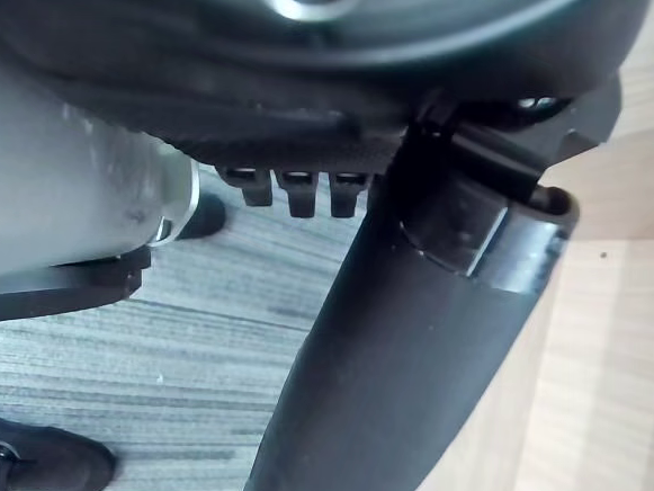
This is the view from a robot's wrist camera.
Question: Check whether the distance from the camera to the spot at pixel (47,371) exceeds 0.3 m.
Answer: yes

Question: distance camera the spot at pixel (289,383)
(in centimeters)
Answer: Somewhere near 6.6 cm.

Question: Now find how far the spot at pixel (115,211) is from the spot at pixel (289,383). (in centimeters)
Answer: Roughly 8.8 cm in a straight line.

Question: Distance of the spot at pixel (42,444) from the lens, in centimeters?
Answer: The depth is 37.9 cm.

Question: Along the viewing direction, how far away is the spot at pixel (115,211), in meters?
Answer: Its depth is about 0.116 m.

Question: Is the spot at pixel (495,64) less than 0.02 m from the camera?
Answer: no

